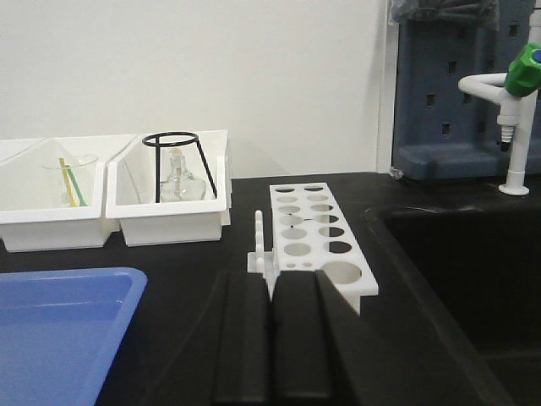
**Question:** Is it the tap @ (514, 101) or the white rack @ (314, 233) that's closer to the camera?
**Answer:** white rack

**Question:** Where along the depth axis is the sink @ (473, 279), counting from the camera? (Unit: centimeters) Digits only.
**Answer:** 70.0

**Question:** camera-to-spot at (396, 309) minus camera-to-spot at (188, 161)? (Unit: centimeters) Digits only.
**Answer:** -22.5

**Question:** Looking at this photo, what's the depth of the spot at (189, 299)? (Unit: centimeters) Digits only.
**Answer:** 46.0

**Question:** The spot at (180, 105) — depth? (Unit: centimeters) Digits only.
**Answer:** 79.4

